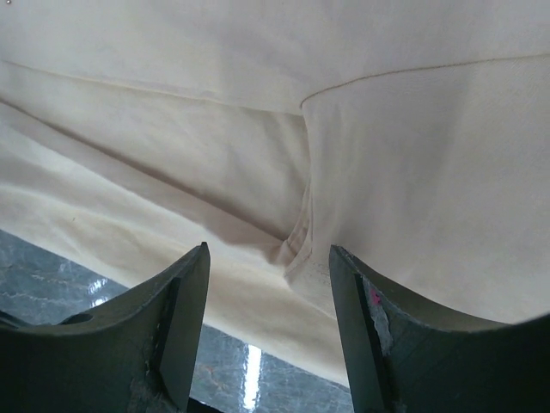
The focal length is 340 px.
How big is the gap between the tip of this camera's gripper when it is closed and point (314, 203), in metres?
0.04

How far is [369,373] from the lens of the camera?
90 millimetres

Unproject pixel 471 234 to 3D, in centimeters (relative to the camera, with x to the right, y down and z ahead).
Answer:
(9.9, 1.4, 16.7)

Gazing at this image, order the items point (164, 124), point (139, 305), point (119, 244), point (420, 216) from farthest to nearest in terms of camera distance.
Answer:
point (119, 244) > point (164, 124) > point (420, 216) > point (139, 305)

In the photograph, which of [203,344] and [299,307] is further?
[203,344]

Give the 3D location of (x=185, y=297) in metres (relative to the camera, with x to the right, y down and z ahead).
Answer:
(-0.028, 0.029, 0.107)

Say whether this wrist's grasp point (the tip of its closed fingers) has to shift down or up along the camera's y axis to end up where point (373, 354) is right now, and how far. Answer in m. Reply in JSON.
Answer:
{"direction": "down", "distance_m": 0.018}

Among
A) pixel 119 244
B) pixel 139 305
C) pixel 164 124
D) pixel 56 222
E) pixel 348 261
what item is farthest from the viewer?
pixel 56 222

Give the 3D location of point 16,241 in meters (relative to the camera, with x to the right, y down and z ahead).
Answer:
(-0.234, 0.031, 0.303)

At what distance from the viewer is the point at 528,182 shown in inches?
5.99

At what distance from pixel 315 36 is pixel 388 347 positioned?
14.3 centimetres

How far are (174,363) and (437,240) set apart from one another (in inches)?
5.53

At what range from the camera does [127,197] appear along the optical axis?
0.697 ft

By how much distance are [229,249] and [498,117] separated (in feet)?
0.48

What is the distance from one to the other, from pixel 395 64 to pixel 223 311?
17.7 cm

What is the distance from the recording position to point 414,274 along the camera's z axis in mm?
182

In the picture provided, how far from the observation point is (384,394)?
7.9cm

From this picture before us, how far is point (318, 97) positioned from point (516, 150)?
0.306ft

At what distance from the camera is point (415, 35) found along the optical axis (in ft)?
0.49

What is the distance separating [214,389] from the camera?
10.73 inches

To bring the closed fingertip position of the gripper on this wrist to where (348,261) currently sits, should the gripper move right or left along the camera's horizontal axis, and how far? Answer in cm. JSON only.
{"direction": "right", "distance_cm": 2.9}

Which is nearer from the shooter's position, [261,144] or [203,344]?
[261,144]

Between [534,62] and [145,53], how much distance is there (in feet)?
0.63

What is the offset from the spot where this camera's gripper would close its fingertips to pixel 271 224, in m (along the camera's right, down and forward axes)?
(0.001, -0.011, 0.052)

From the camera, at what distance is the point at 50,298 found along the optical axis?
0.31m

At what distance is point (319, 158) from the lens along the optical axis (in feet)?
0.56
